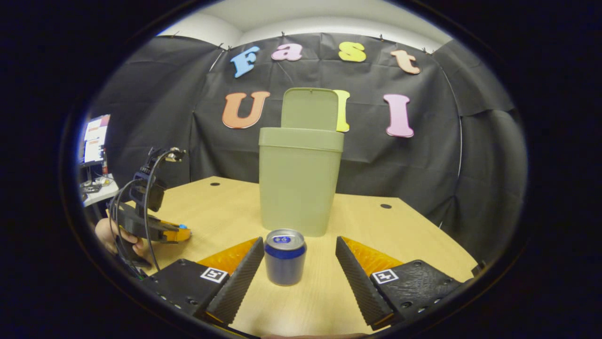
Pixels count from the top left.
200 centimetres: is the spot at (349, 192) farther than that from the camera? Answer yes or no.
No

The spot at (410, 104) and the spot at (251, 88): distance? Round it.
The straight-line distance between the spot at (410, 104) and the spot at (251, 88) is 100 centimetres.

Compute the depth of the spot at (251, 88) in camera coordinates. Round it.
The distance from the camera to the spot at (251, 88) is 81 centimetres.

I'd like the distance from the camera to the spot at (410, 104). Round it.
In camera coordinates, the spot at (410, 104) has a depth of 60 centimetres.

How much farther from the camera is the spot at (392, 163) than the spot at (361, 248)? Round it.
The distance from the camera to the spot at (392, 163) minus the distance to the spot at (361, 248) comes out to 60 centimetres.

For this photo, is the spot at (387, 268) or the spot at (411, 96) closer to the camera?
Looking at the spot at (387, 268) and the spot at (411, 96), what sits nearer the lens is the spot at (387, 268).

Distance between the spot at (361, 248) and the spot at (387, 268) please
Round it.
The 3D distance between the spot at (361, 248) and the spot at (387, 268) comes to 4 centimetres.

